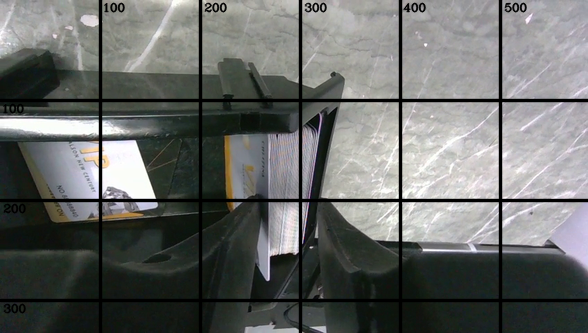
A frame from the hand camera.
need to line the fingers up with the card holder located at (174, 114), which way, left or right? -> From what I can see, left.
